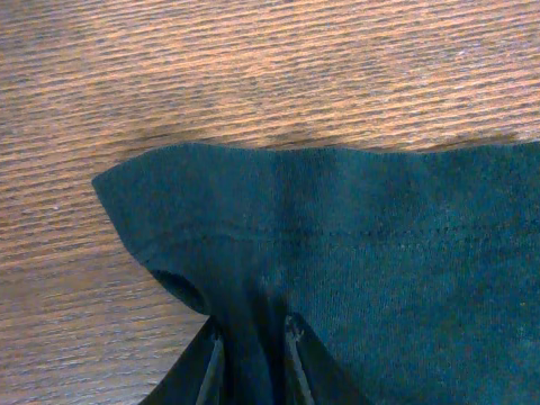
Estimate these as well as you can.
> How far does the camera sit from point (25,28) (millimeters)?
107
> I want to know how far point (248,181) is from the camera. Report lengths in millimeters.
99
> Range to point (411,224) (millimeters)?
99
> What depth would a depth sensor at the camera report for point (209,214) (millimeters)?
99
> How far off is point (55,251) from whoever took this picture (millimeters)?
102
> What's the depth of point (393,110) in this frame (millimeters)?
104
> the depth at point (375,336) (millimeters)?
98
